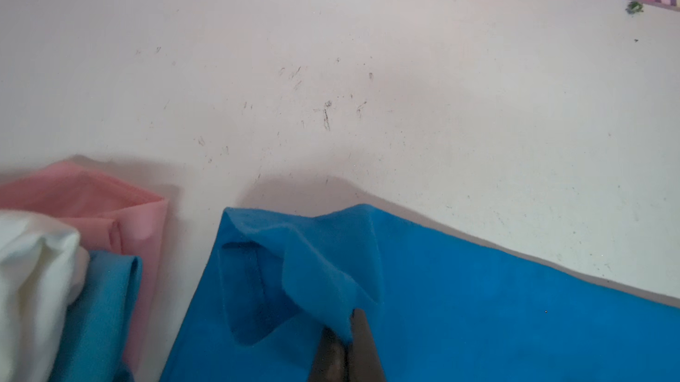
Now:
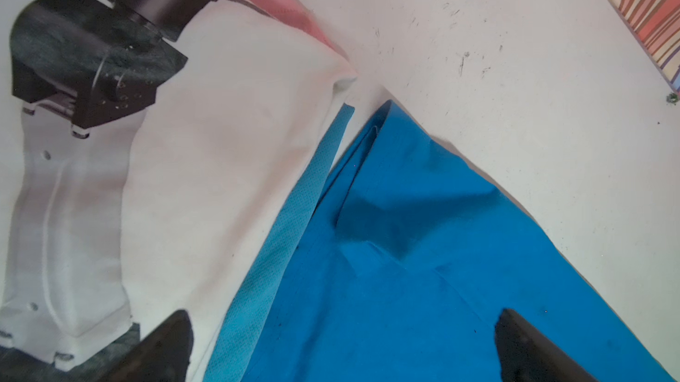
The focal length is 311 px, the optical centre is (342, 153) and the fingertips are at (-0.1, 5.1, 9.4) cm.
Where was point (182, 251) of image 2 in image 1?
out of view
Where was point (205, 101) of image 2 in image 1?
out of view
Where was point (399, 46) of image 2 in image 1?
[234, 140]
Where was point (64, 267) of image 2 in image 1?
out of view
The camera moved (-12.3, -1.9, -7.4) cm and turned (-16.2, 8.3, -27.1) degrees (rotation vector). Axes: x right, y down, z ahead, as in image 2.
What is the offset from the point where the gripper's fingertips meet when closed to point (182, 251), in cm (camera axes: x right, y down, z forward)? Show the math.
Match in image 1: out of view, so can't triangulate
Estimated depth ~ 14.1 cm
Right of the camera ~ -7.3 cm
Down from the camera ~ 4.2 cm
From the fingertips = (right, down, depth) - fingertips = (-7.3, 4.2, 14.1) - (-0.1, 5.1, 9.4) = (-7.2, -0.9, 4.7) cm
Is that point where the fingertips would close? no
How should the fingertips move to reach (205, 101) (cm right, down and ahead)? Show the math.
Match in image 1: out of view, so can't triangulate
Estimated depth ~ 15.5 cm
Right of the camera ~ -6.9 cm
Down from the camera ~ -2.4 cm
From the fingertips = (right, down, depth) - fingertips = (-6.9, -2.4, 15.5) - (-0.1, 5.1, 9.4) = (-6.8, -7.5, 6.1) cm
Is that point where the fingertips would close? no
